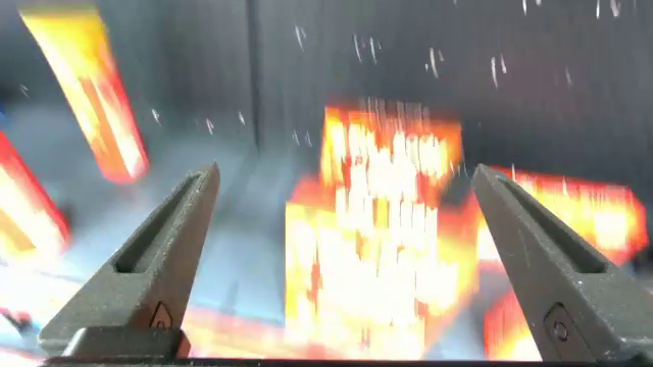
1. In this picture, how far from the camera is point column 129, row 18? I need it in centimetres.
45.7 centimetres, roughly.
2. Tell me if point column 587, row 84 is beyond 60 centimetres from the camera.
No.
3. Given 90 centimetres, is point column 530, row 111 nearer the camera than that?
Yes.
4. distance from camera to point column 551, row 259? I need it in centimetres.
The depth is 8.0 centimetres.
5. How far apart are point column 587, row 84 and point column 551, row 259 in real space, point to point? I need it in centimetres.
Straight line: 43.6 centimetres.
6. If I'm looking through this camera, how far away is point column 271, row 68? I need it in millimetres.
Roughly 470 millimetres.
